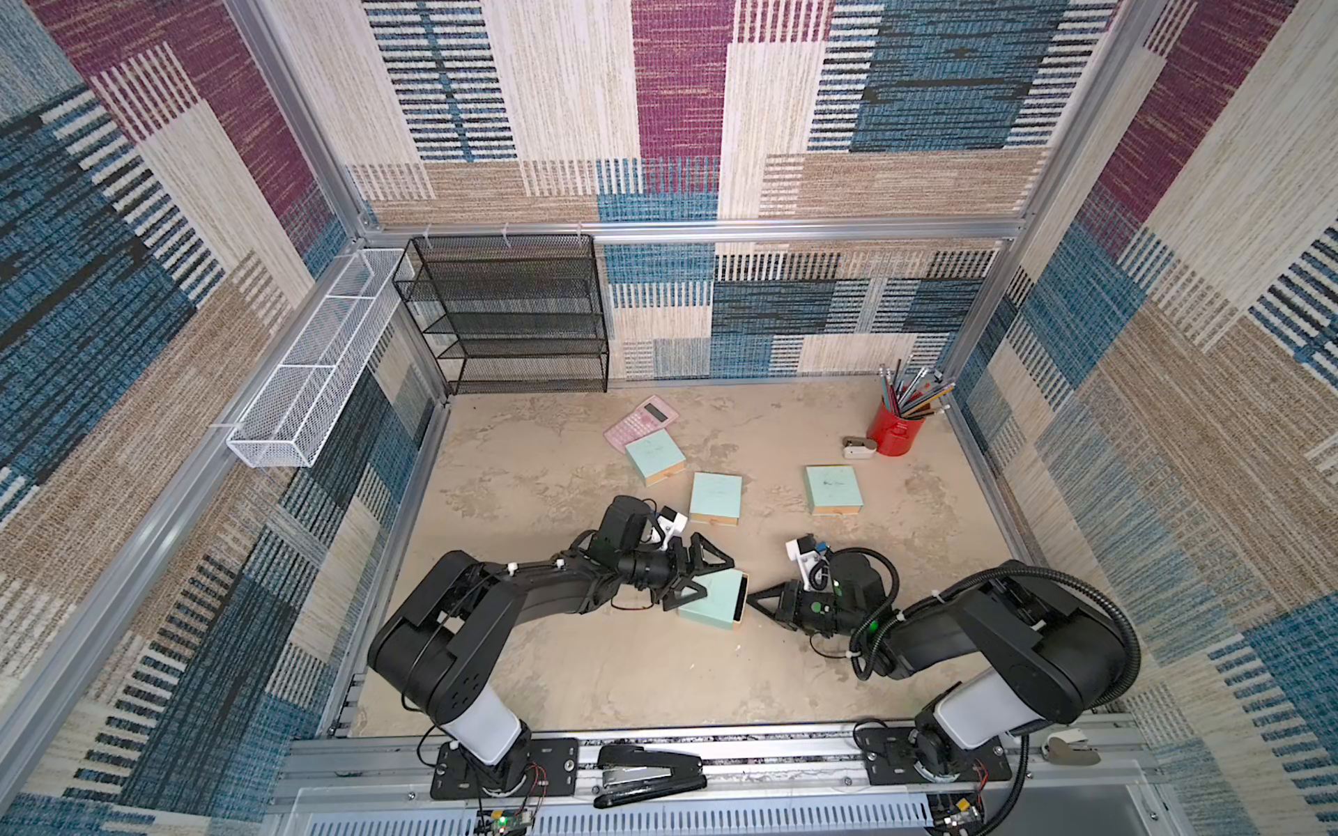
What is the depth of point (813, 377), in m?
1.282
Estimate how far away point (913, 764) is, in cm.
74.2
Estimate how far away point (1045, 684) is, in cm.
45.0
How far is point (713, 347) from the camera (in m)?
1.208
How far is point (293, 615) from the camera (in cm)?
78.3
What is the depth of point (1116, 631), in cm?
46.7
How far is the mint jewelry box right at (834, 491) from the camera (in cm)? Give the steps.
True size ~ 10.3 cm
Endpoints: (834, 465), (834, 517)
Apparent size = 517 - 465 = 52 px
Focal length ~ 530 px
Depth = focal length * true size / apparent size = 530 * 10.3 / 52 = 105.0 cm
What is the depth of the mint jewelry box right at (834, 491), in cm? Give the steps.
True size ~ 11.1 cm
Endpoints: (805, 491), (863, 491)
Apparent size = 863 - 805 = 58 px
Depth = focal length * true size / apparent size = 530 * 11.1 / 58 = 101.4 cm
